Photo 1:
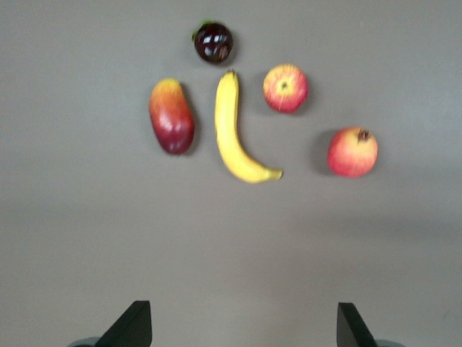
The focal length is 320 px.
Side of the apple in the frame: right.
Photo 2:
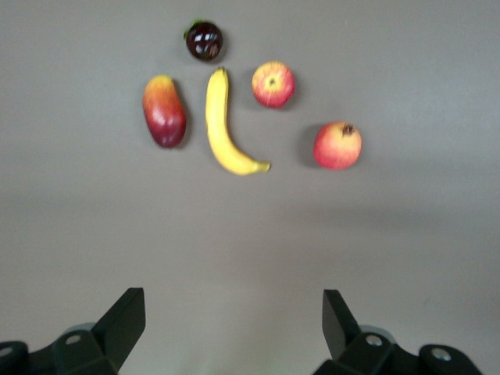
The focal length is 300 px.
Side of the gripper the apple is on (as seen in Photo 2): right
